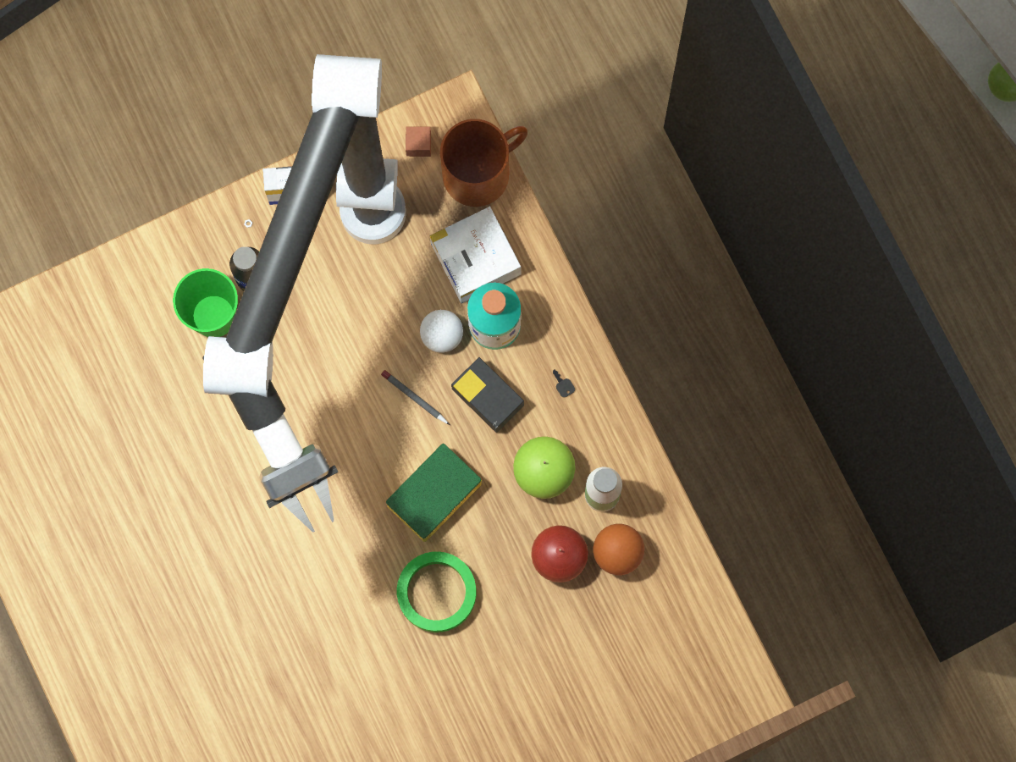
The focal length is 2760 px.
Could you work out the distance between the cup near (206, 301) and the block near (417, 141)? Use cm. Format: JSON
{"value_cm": 35}
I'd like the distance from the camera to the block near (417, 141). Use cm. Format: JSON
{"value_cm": 368}
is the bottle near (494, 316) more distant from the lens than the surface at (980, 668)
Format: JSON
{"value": false}
